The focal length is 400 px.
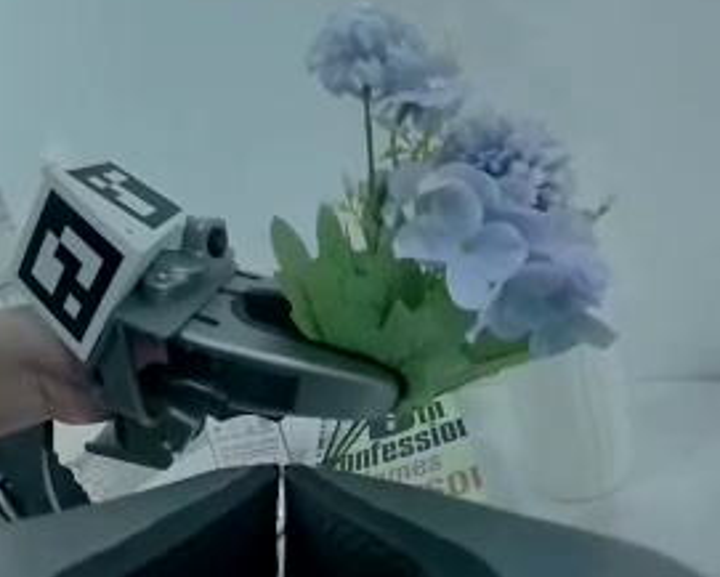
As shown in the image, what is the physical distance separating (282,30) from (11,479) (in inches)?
98.69

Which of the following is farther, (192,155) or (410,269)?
(192,155)

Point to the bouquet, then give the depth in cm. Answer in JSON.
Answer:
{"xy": [476, 224], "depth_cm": 12.5}

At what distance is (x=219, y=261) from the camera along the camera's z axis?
0.208 metres

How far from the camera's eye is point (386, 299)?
6.72 inches

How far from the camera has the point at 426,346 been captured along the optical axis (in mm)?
171

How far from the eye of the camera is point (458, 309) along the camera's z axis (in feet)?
0.509

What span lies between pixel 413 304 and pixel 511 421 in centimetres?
34.4

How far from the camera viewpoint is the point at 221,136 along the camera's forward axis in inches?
23.98

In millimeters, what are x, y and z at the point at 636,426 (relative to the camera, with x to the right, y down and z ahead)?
(267, 132, 351)

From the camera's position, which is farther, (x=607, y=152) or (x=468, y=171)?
(x=607, y=152)

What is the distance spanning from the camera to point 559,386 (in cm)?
28.8

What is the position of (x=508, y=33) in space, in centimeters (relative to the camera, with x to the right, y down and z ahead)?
(14.6, -23.1, 32.9)

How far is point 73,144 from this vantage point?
3.314 feet

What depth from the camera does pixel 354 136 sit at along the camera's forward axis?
1.559ft

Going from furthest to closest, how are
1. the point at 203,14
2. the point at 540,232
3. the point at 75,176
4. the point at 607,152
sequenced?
the point at 203,14, the point at 607,152, the point at 75,176, the point at 540,232

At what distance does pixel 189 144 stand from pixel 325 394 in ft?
2.163

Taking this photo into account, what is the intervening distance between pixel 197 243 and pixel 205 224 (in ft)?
0.038
